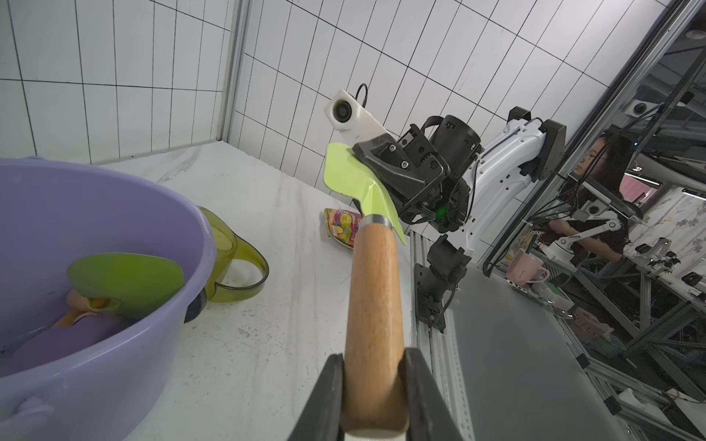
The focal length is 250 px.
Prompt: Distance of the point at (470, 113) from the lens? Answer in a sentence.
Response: The camera is separated from the point at (470, 113) by 28.3 in.

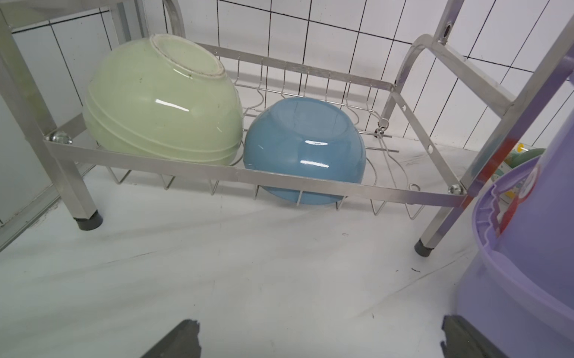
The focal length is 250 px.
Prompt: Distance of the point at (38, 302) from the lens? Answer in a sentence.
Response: The camera is separated from the point at (38, 302) by 6.9 in.

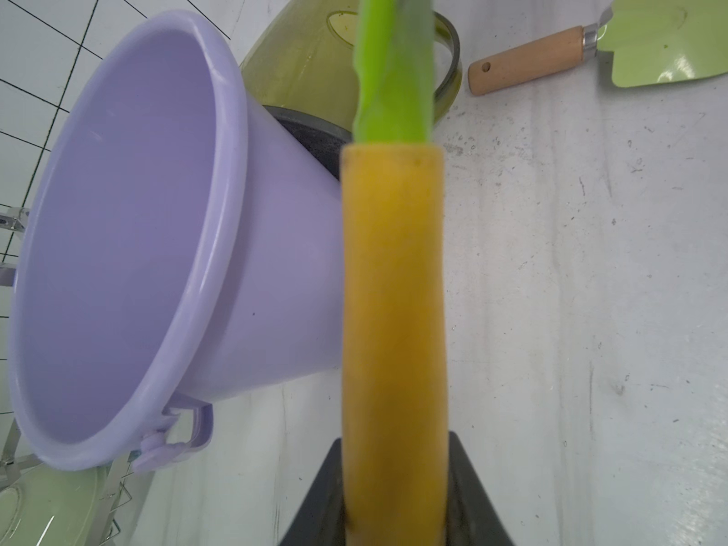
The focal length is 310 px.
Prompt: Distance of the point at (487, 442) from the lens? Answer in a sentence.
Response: The camera is separated from the point at (487, 442) by 8.1 in.

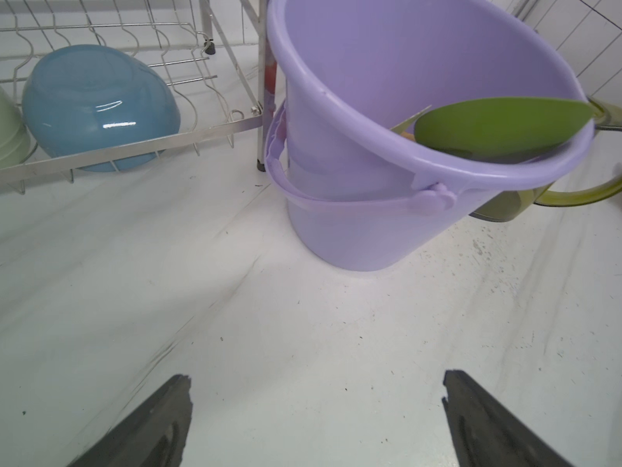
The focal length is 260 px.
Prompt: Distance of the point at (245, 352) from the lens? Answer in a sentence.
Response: The camera is separated from the point at (245, 352) by 8.8 in.

